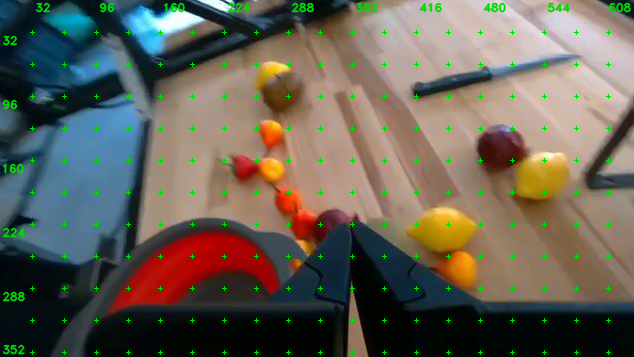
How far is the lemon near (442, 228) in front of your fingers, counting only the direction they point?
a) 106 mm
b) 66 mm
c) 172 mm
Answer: c
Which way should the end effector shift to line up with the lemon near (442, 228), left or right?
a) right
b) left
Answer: a
